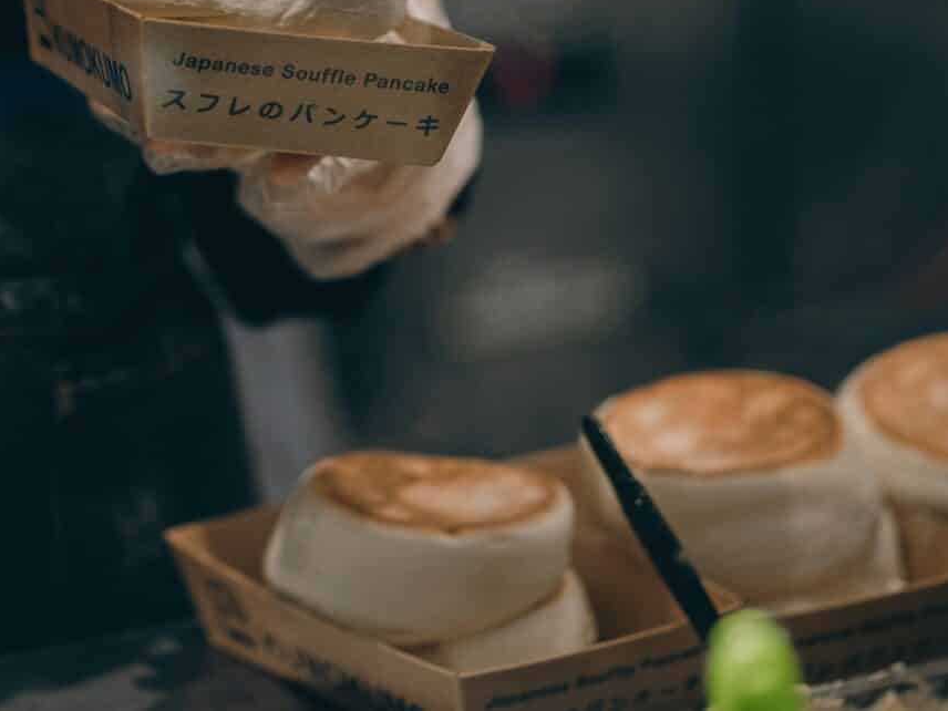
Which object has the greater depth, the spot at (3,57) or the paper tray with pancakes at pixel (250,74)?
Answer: The spot at (3,57)
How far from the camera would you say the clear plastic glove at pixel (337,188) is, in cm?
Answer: 117.7 cm
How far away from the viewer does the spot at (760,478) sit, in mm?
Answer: 1174 mm
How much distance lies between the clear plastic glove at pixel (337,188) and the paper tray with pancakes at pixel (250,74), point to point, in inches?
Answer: 5.2 in
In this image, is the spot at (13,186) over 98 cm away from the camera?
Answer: Yes
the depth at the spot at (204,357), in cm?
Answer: 137.3 cm
